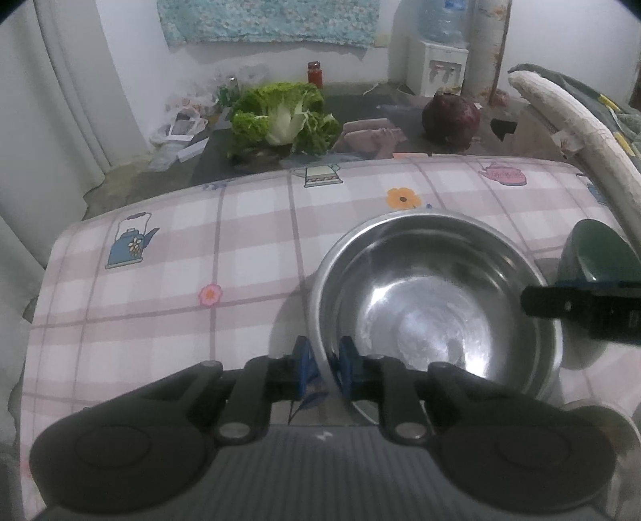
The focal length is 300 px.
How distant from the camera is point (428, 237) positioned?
0.688 ft

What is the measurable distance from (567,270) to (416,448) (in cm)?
22.5

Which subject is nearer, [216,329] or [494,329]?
[494,329]

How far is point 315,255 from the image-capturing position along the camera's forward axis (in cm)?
25.3

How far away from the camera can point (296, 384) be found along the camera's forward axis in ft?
0.312

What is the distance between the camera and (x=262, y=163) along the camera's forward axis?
16.69 inches

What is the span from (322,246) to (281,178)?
10.9cm

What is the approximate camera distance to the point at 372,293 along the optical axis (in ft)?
0.667

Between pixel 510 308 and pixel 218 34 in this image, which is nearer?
pixel 510 308

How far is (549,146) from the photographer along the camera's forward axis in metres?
0.436

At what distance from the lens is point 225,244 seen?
0.871 ft

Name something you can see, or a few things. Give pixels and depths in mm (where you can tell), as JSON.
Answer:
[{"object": "water dispenser", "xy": [439, 60]}, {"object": "red-lidded jar", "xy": [315, 74], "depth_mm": 1414}, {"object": "leafy green vegetable", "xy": [283, 118], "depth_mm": 393}, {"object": "pale curtain", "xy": [68, 100]}, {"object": "dark red cabbage", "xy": [451, 116], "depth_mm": 386}, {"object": "worktop", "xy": [160, 305], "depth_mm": 232}]

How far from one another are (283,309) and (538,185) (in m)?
0.353

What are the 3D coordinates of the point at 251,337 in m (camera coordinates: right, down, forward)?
(-0.053, 0.048, 0.214)

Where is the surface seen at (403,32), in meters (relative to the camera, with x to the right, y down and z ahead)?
(0.471, -1.409, 1.286)

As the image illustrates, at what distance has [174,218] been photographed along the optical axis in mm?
290

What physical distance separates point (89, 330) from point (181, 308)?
10.9 centimetres

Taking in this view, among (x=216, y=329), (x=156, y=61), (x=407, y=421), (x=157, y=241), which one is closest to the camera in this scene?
(x=407, y=421)
